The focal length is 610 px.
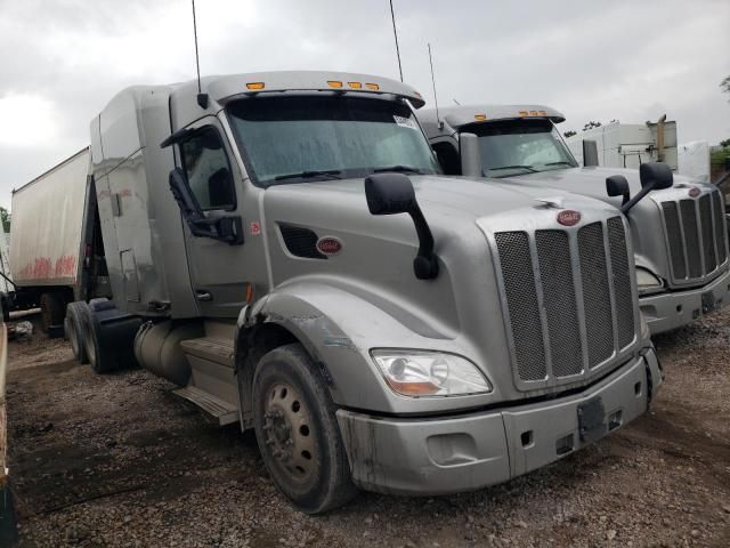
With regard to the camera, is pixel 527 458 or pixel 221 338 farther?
pixel 221 338

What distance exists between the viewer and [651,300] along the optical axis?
5.65 m

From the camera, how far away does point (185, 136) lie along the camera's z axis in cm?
456

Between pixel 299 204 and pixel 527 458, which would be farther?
pixel 299 204

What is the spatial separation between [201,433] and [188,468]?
792mm

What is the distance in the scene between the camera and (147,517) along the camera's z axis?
366 cm

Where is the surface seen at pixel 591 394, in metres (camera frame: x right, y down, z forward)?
(1.14, 0.61, 3.08)

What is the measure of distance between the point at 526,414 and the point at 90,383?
6613mm

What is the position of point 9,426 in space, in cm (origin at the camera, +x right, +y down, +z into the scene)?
(-355, 152, 609)

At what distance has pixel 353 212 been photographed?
11.5ft

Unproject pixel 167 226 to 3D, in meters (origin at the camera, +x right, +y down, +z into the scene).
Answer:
(-1.66, -0.40, 5.12)

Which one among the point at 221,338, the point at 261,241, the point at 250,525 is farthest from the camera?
the point at 221,338

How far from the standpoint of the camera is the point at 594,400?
10.1 feet

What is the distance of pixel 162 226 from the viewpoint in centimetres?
516

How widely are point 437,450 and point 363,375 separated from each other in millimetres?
480

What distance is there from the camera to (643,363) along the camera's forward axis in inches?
138

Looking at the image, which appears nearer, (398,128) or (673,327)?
(398,128)

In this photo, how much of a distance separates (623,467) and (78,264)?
26.3 feet

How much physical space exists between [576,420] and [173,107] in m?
3.84

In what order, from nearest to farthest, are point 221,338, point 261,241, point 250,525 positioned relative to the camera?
1. point 250,525
2. point 261,241
3. point 221,338

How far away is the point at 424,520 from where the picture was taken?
3.34 metres

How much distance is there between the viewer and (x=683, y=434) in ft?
13.8

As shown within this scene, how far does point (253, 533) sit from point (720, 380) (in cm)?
418
